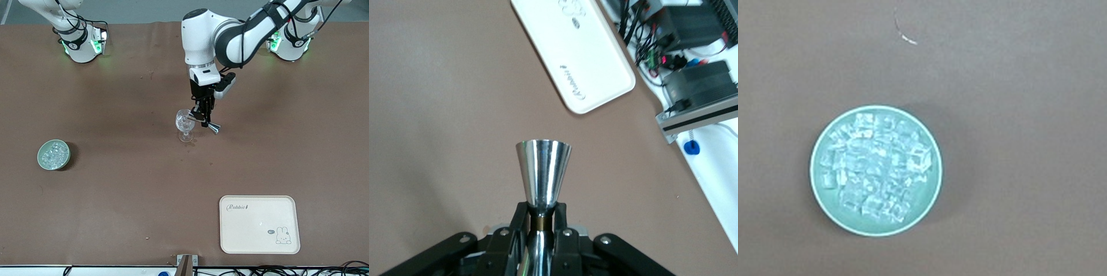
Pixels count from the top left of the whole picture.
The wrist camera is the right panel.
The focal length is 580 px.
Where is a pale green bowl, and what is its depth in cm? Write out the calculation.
Location: (820, 181)
Edge pixels: (810, 170), (943, 170)
Size in the image = 943 - 810 = 133 px
Physical size ≈ 13.5 cm
Depth = focal length · physical size / size in the image = 580 · 13.5 / 133 = 58.9 cm
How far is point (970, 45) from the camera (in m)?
0.616
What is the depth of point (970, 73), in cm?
62.1
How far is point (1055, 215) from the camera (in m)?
0.642
